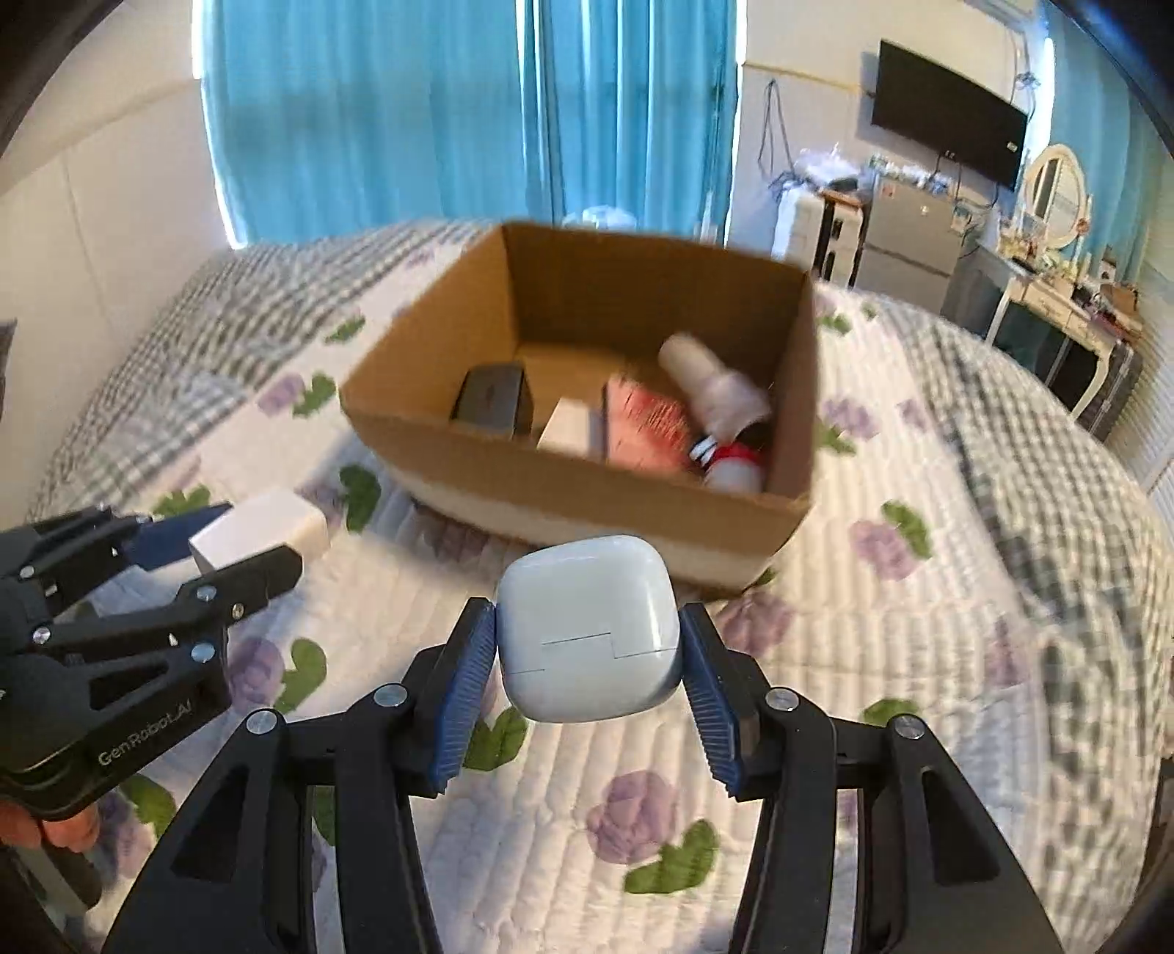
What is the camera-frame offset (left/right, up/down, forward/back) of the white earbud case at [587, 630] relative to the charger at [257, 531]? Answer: Right: 12 cm, down: 2 cm, back: 3 cm.
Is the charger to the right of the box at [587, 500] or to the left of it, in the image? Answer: Left.
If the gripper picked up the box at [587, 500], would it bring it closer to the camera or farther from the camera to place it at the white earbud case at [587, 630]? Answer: Closer.
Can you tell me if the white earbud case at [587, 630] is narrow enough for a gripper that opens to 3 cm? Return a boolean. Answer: False
